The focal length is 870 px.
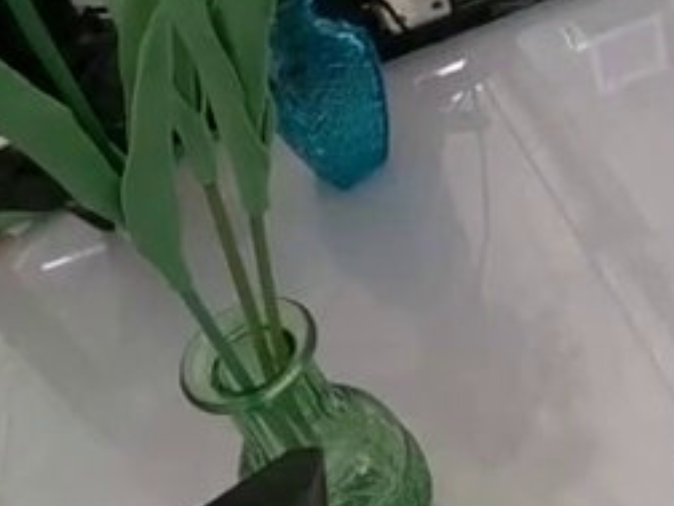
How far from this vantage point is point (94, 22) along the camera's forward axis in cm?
57.1

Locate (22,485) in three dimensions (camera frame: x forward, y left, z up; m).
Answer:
(0.494, 0.175, -0.131)

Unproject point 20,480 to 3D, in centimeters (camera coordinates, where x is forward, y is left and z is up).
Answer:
(49.7, 17.7, -12.9)

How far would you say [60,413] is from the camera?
0.53m

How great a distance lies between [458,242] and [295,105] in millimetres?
133

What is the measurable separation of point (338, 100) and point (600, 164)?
164mm

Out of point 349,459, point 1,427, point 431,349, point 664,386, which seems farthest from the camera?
point 1,427

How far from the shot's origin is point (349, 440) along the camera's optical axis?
32.5 cm

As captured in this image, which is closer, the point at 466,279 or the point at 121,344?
the point at 466,279

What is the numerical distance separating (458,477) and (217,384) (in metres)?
0.15

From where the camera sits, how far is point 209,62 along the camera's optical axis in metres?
0.24

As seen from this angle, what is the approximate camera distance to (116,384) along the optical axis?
53.0 centimetres

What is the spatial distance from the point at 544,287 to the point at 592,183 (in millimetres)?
86

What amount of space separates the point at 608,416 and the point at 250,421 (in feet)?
0.57

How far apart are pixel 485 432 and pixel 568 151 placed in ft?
0.70

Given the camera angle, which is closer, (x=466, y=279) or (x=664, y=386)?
(x=664, y=386)

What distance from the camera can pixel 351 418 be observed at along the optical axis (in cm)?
32.9

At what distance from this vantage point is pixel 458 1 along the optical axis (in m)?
0.70

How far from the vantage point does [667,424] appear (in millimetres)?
369

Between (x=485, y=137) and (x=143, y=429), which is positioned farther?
(x=485, y=137)

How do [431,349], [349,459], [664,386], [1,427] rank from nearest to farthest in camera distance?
[349,459]
[664,386]
[431,349]
[1,427]

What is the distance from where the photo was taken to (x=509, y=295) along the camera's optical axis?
1.518 ft

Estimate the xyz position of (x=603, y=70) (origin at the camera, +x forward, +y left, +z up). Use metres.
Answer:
(0.586, -0.181, 0.122)
